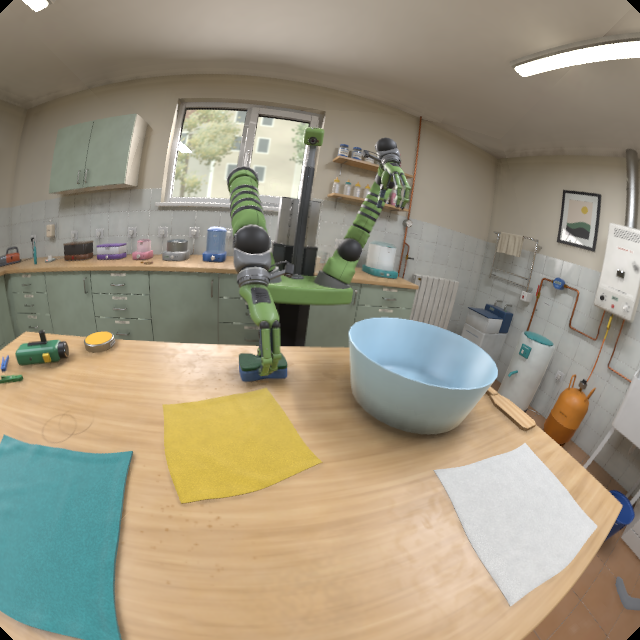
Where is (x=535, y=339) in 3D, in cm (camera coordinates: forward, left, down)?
(166.2, -173.8, 15.7)

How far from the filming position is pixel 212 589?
0.472 feet

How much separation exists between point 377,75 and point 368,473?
2.301m

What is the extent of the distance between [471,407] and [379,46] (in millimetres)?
1940

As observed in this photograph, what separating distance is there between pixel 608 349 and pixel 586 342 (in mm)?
232

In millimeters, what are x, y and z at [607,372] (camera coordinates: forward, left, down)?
(1199, -2283, 417)

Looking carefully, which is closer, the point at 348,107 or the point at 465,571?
the point at 465,571

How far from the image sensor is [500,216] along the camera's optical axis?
7.731ft

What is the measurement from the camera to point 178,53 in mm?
1013

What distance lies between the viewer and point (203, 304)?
158.7cm

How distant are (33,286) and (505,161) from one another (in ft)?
15.170

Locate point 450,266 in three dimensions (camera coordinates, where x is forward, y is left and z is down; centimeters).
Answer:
(258.6, -139.5, -57.2)

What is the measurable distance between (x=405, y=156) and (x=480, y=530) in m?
2.609

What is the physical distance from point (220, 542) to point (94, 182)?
228.6 cm

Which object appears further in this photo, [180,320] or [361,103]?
[361,103]

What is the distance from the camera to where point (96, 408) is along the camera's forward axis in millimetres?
323

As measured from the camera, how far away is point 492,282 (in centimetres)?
254.5

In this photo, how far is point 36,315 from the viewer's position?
1.222 meters

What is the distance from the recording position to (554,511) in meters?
0.217

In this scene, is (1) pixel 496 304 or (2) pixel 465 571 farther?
(1) pixel 496 304

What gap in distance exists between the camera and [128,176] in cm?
141.3

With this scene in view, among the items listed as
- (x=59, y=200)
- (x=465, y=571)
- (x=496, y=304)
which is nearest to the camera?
(x=465, y=571)

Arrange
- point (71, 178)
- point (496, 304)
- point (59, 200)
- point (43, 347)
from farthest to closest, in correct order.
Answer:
point (496, 304) > point (59, 200) > point (71, 178) > point (43, 347)
